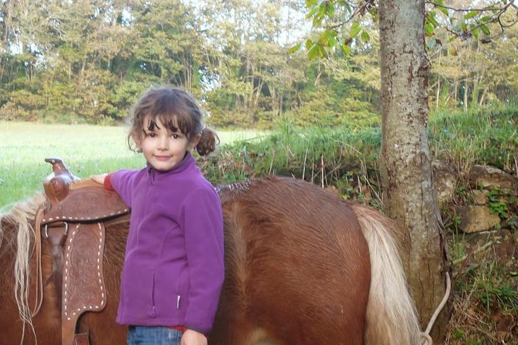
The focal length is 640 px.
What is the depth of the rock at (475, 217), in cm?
469.1
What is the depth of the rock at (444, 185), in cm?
484.4
